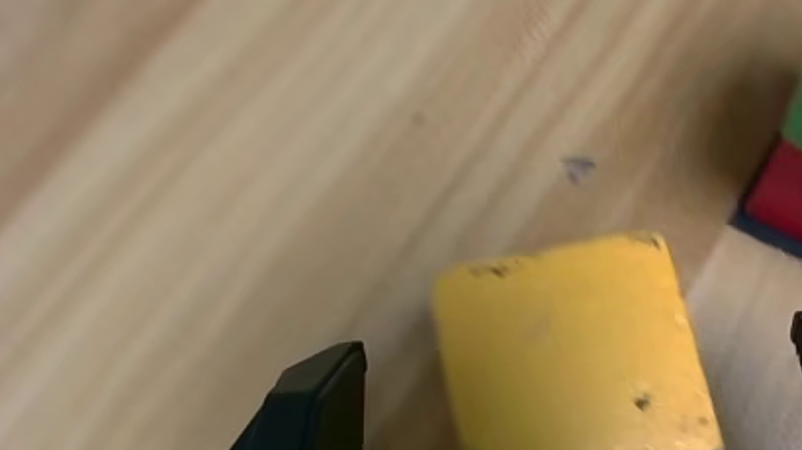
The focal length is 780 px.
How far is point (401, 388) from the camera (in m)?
0.16
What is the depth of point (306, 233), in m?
0.17
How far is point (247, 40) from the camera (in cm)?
18.9
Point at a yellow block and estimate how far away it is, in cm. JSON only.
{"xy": [568, 343], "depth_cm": 12.6}
